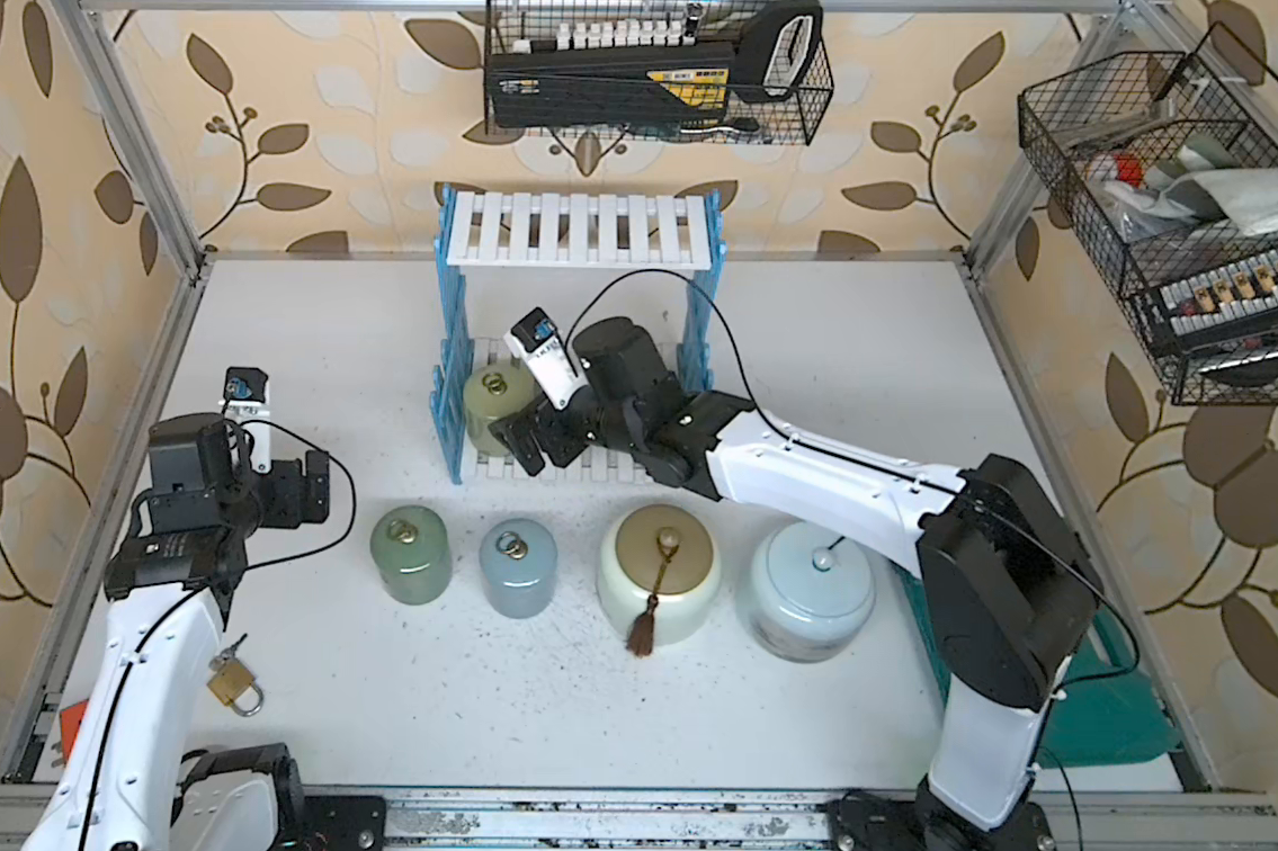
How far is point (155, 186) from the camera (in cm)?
114.5
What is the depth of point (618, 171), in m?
1.143
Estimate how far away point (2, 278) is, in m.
0.846
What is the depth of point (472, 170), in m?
1.137
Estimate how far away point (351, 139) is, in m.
1.105
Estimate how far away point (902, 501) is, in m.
0.521
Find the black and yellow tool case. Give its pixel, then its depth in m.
(774, 60), 0.884 m
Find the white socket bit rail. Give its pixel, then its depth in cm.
(571, 37), 84.5 cm
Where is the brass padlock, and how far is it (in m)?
(235, 675), 0.851 m
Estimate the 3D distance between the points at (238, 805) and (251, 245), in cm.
83.9
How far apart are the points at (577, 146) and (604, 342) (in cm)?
50.2
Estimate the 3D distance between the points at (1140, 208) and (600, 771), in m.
0.734
